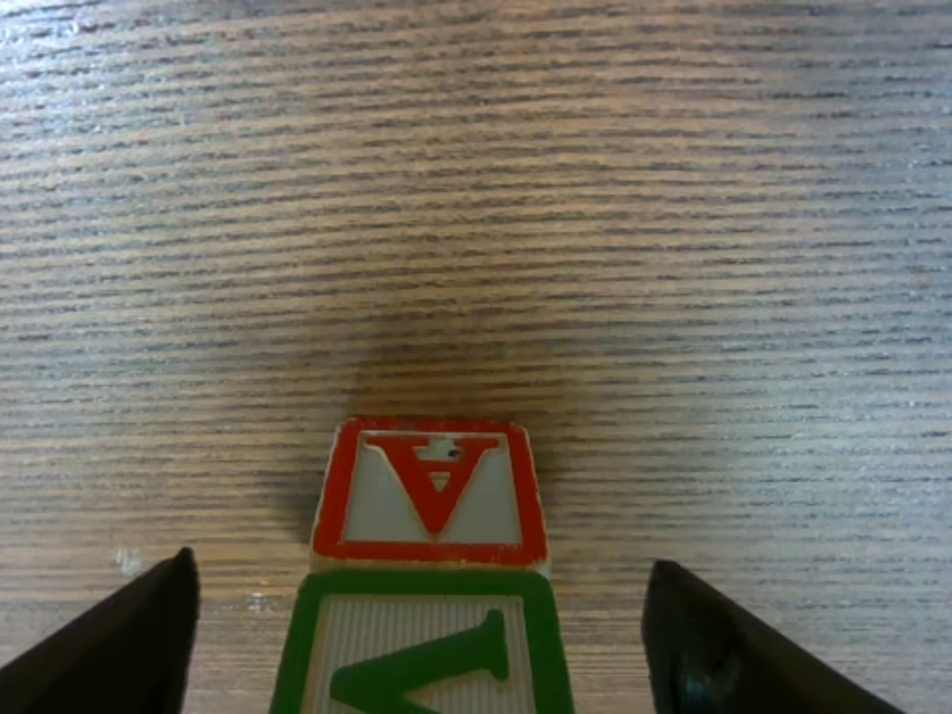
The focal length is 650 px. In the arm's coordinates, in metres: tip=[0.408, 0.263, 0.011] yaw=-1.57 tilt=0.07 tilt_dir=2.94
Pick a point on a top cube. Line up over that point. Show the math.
Top cube: at (429, 498)
Where the gripper would land: (421, 494)
Gap right in the image ≈ 0.002 m
Gap up in the image ≈ 0.017 m
Image right, in the arm's axes = (cos(yaw), sin(yaw)) = (cos(-1.57), sin(-1.57)) = (0.001, -1.000)
Image up, in the arm's axes = (-sin(yaw), cos(yaw)) = (1.000, 0.001)
Move = gap right × image right + gap up × image up = 0.002 × (0.001, -1.000) + 0.017 × (1.000, 0.001) = (0.017, -0.002) m
Target = tip + move = (0.408, 0.263) + (0.017, -0.002) = (0.425, 0.261) m
Distance to move = √(0.017² + (-0.002)²) = 0.017 m
Lined up before the move (within 0.02 m)? 0.017 < 0.02, so yes
